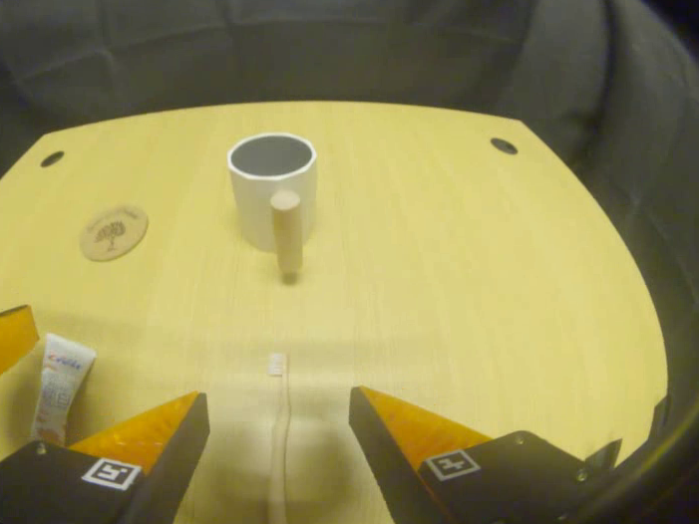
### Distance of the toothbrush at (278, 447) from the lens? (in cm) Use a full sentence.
The toothbrush at (278, 447) is at a depth of 19.5 cm.

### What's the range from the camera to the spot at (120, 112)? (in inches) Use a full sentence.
The range from the camera to the spot at (120, 112) is 21.2 in.

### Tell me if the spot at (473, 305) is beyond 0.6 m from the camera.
Nope.

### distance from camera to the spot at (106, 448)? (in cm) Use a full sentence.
Along the camera's viewing axis, the spot at (106, 448) is 6.9 cm out.

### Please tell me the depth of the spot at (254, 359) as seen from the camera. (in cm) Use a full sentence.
In this image, the depth of the spot at (254, 359) is roughly 24.1 cm.

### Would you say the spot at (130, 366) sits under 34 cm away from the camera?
Yep.

